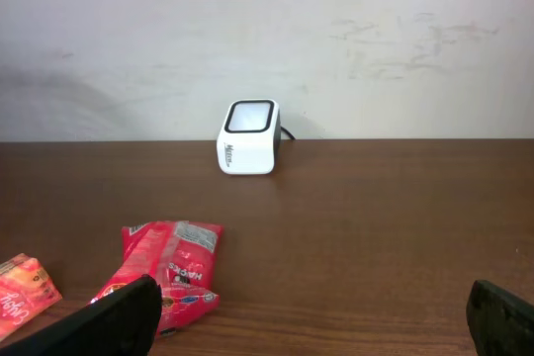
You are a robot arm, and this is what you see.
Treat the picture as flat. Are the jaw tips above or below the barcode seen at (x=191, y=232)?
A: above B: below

B

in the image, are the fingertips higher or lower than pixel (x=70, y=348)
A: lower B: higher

B

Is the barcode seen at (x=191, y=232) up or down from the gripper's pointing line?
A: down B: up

A

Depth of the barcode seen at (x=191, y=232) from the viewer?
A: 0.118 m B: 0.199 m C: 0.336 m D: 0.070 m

C

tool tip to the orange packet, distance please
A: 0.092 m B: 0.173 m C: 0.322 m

C

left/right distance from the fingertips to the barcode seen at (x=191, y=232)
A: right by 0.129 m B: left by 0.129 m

B

